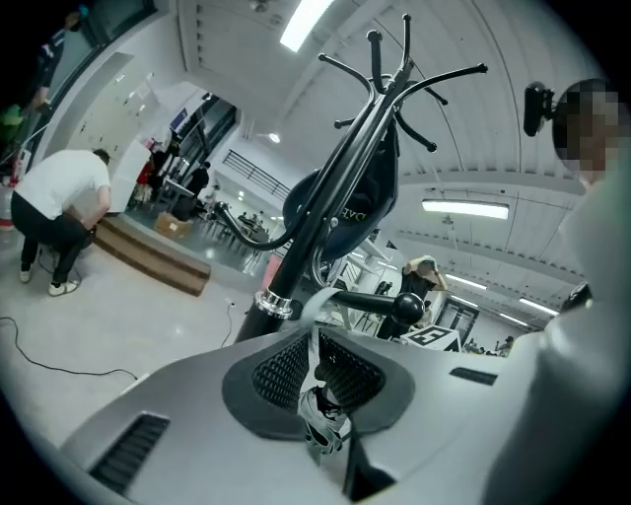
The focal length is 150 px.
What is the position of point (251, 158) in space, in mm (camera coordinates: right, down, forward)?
(-2806, -4306, 5762)

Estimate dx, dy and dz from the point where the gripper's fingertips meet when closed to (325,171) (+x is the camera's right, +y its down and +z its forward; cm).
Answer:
(0.8, -16.8, 8.0)

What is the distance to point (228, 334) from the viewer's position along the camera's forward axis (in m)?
1.297

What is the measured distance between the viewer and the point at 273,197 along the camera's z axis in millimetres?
6388

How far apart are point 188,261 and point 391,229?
4.433 metres

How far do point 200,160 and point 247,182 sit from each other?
7.060 feet

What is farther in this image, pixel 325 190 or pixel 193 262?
pixel 193 262

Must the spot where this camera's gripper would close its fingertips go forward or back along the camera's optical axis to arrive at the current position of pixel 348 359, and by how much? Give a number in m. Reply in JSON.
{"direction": "back", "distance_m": 0.037}

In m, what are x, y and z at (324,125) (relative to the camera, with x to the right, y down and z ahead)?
(0.155, -1.909, 1.819)

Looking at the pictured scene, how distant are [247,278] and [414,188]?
3383 mm

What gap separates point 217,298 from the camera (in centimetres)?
172.4

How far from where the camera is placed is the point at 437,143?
1.181 meters

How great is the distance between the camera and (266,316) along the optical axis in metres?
0.170

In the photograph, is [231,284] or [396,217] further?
[396,217]

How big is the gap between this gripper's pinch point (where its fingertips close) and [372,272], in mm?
3345

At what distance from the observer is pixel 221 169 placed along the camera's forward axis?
5.340 m

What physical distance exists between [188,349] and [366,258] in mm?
3564

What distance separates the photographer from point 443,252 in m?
2.967

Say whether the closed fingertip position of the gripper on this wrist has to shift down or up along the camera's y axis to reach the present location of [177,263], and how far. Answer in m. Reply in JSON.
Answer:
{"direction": "down", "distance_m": 0.079}

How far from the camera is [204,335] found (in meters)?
1.105

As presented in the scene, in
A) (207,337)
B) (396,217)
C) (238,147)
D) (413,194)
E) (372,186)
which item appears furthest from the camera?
(238,147)

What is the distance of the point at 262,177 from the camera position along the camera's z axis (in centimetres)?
609.2

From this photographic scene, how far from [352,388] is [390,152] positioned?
294 millimetres

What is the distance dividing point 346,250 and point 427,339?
181mm

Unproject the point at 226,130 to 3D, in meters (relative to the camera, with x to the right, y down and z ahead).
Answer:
(-3.625, -5.085, 4.578)

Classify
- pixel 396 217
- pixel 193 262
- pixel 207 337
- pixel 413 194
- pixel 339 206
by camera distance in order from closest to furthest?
pixel 339 206
pixel 207 337
pixel 193 262
pixel 413 194
pixel 396 217
